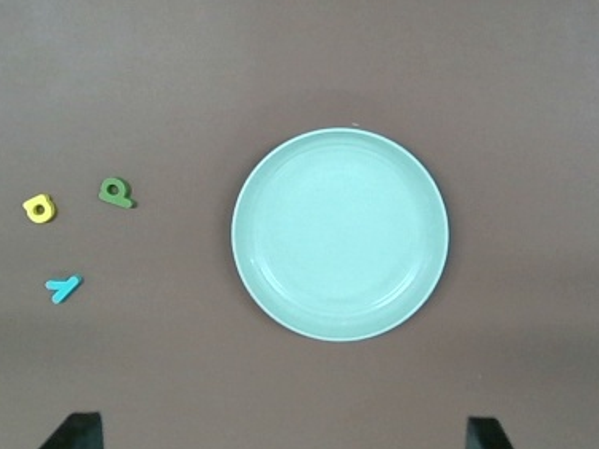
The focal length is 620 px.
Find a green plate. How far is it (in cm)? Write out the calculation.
Location: (338, 226)
Edge pixels: (264, 159), (415, 310)
Size in the image = √((415 - 264)² + (310 - 159)²) = 214 px
Real size ≈ 19.8 cm
Depth = focal length · real size / size in the image = 620 · 19.8 / 214 = 57.4 cm
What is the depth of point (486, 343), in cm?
60.0
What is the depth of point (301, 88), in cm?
57.3
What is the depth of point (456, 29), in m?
0.562
